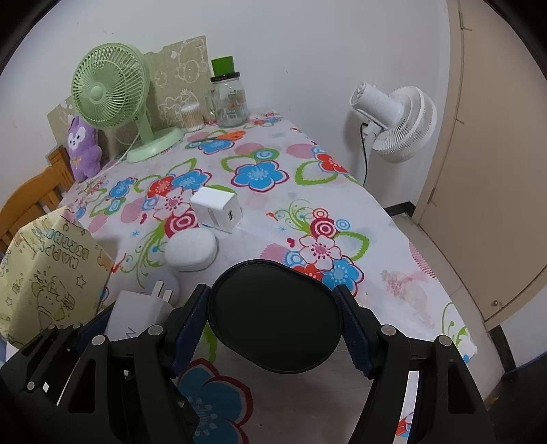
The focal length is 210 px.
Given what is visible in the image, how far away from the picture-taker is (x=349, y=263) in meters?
0.182

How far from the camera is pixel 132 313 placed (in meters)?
0.105

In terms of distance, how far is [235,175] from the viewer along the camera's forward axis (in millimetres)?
303

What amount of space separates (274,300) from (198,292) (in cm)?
4.0

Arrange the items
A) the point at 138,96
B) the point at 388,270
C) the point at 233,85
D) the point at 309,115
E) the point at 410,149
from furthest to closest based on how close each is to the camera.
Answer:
1. the point at 309,115
2. the point at 410,149
3. the point at 233,85
4. the point at 138,96
5. the point at 388,270

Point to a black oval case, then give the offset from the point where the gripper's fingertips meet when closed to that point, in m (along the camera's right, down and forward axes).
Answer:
(274, 314), offset (0.000, 0.004, -0.028)

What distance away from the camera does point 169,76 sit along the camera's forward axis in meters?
0.423

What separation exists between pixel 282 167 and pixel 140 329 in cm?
27.5

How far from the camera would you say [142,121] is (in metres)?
0.404

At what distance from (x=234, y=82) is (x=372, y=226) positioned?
43.9cm

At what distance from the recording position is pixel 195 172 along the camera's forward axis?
12.77 inches

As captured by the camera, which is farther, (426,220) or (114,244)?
(426,220)

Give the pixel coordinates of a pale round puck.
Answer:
(168, 283)

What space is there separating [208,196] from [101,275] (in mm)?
158

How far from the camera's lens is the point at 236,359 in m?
0.134

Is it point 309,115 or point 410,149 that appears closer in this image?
point 410,149

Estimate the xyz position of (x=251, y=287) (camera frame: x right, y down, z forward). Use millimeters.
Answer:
(-11, 29, 112)

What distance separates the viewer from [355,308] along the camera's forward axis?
9.0 cm

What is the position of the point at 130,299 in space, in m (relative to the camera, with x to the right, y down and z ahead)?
(-0.094, 0.044, 0.112)
